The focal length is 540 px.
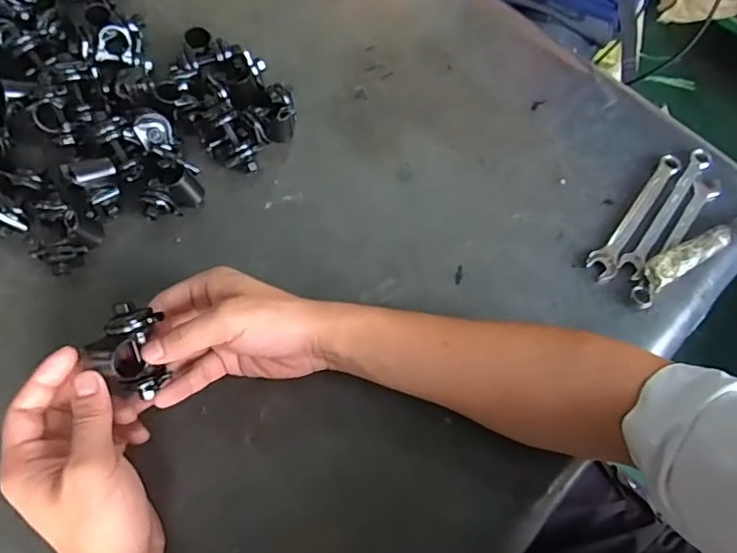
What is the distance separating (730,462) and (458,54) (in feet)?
1.483

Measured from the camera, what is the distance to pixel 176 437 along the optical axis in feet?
1.378

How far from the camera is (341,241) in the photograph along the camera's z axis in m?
0.491

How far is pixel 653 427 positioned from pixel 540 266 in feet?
0.583

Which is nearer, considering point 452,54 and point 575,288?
point 575,288

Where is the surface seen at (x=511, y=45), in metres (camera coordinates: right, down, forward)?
(0.154, -0.249, 0.577)

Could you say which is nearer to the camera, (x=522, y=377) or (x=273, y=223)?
(x=522, y=377)

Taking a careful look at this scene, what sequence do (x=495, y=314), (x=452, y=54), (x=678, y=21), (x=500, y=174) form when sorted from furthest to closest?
1. (x=678, y=21)
2. (x=452, y=54)
3. (x=500, y=174)
4. (x=495, y=314)

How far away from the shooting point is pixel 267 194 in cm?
50.7

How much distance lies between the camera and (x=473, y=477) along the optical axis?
404 mm

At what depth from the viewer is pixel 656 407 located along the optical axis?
34.0 cm

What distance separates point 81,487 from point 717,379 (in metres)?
0.396

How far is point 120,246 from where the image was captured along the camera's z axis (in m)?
0.476

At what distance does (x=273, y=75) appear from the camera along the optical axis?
0.553 meters

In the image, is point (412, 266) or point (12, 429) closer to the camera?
point (12, 429)

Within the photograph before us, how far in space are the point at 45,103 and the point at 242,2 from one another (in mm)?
230

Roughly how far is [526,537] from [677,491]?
0.125m

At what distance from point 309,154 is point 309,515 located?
320mm

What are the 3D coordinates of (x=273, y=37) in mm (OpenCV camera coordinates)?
(-99, -251, 575)

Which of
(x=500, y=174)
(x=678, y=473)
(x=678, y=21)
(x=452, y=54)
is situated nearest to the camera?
(x=678, y=473)

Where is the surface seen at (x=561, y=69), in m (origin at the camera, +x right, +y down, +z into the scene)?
(0.208, -0.222, 0.574)

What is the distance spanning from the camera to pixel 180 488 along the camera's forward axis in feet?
1.311

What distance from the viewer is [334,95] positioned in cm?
54.9
